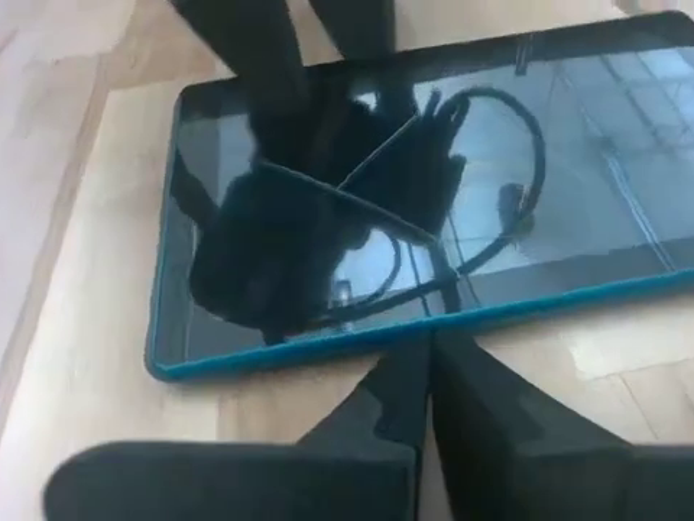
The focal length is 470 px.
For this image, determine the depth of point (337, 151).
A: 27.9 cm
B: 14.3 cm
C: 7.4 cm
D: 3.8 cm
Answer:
B
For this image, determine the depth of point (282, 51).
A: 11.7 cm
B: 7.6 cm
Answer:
A
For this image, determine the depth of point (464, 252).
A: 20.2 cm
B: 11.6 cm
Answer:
B
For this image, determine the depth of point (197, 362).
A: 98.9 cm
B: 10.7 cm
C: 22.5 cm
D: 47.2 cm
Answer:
B
